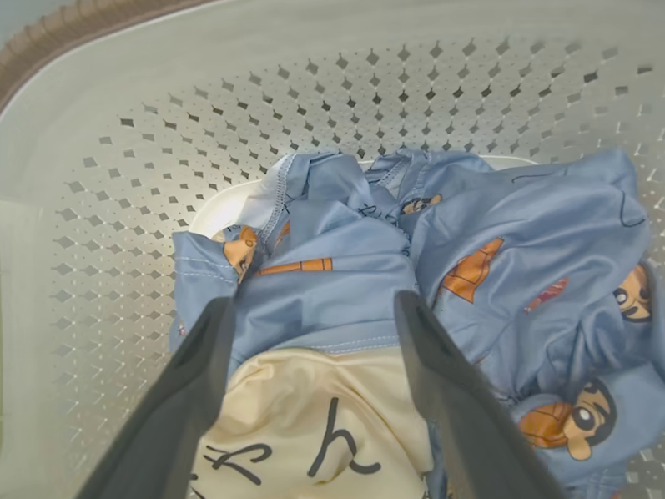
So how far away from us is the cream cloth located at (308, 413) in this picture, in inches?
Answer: 6.7 in
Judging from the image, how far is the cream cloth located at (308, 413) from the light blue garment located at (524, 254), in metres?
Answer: 0.117 m
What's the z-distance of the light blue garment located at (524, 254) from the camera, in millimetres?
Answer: 186 mm
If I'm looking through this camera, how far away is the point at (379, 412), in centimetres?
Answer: 18.0 cm
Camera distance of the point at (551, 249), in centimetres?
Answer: 18.2 cm
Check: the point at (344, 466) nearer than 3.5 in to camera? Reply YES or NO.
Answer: NO
